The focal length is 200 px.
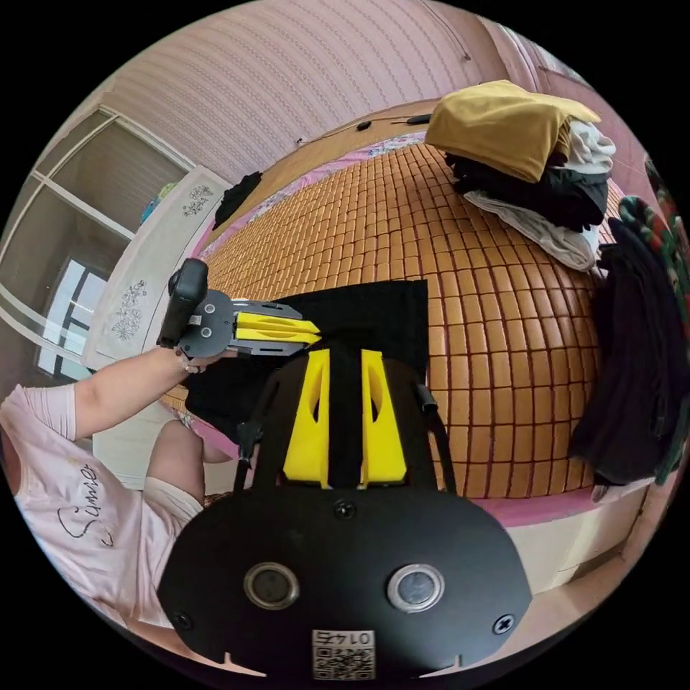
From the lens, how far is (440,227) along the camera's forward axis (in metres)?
0.293

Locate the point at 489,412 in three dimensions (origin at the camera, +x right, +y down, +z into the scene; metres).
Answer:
(0.163, 0.070, 0.190)

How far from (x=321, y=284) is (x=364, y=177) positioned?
413 millimetres

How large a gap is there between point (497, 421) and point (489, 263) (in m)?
0.217

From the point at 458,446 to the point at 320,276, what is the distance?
0.376m

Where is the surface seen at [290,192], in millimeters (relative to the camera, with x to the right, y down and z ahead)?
(-249, -704, 705)

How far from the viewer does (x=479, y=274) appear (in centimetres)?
23.7

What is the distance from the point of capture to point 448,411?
0.705 feet

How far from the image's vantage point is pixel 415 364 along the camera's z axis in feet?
0.805

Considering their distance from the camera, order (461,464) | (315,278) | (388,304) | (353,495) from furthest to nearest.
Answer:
(315,278), (388,304), (461,464), (353,495)

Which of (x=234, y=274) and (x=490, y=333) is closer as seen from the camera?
(x=490, y=333)

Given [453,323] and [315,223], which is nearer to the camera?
[453,323]

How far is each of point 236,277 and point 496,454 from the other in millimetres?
819

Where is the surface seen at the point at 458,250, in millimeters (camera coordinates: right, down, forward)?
(177, -159, 264)

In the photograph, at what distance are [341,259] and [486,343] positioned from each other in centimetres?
30.7

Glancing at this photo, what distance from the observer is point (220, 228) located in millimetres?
1185

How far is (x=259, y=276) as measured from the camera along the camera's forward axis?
0.544 m

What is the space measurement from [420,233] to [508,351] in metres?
0.248

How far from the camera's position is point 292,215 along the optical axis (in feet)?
1.895

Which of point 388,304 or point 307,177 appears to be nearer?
point 388,304

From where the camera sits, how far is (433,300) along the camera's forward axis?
0.865 ft

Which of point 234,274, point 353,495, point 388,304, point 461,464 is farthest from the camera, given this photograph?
point 234,274

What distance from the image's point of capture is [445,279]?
262 mm
